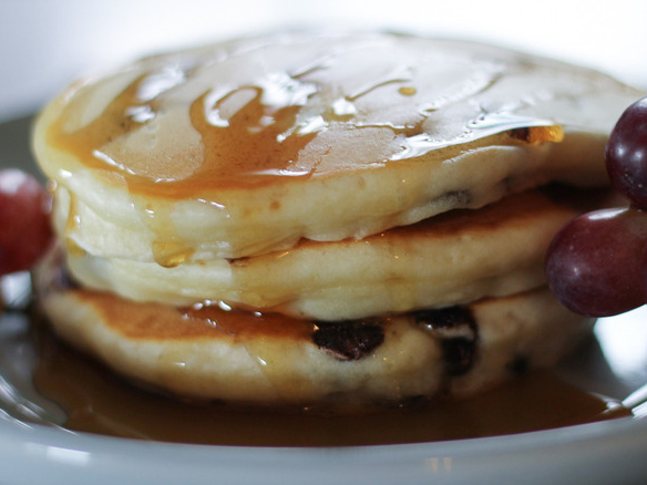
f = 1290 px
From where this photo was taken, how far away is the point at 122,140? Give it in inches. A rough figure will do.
9 in.
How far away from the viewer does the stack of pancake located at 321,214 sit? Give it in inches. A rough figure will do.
9 in.
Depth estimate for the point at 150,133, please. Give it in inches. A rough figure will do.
9 in.
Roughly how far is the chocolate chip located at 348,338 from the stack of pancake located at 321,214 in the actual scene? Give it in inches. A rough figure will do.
1 in.
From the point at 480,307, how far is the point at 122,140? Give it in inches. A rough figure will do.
3 in.
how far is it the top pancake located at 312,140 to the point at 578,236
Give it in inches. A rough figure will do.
2 in.
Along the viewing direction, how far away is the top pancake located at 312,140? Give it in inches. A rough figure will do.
9 in.
